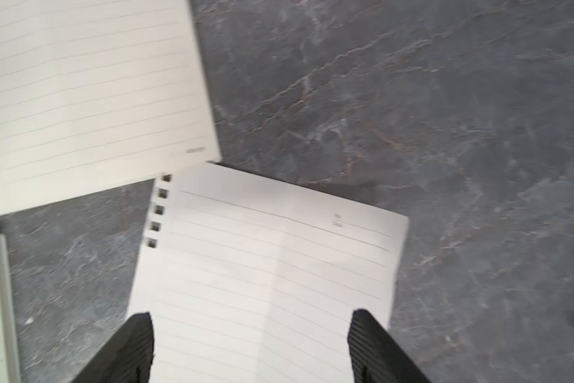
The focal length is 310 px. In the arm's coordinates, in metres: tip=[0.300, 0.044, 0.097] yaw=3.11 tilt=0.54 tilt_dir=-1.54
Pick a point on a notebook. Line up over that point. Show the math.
Notebook: at (264, 257)
Where the gripper would land: (257, 268)
Error right in the picture ≈ 0.005 m
Error up in the picture ≈ 0.006 m
Picture right, in the arm's axes = (cos(yaw), sin(yaw)) = (cos(3.11), sin(3.11)) = (-1.000, 0.032)
Picture up, in the arm's axes = (-sin(yaw), cos(yaw)) = (-0.032, -1.000)
Move = error right · picture right + error up · picture up = 0.005 · (-1.000, 0.032) + 0.006 · (-0.032, -1.000) = (-0.005, -0.006) m
Goal = tip + move = (0.300, 0.044) + (-0.005, -0.006) = (0.295, 0.038) m
Length of the move = √((-0.005)² + (-0.006)²) = 0.008 m
Lined up before moving (within 0.02 m)? 0.008 < 0.02, so yes
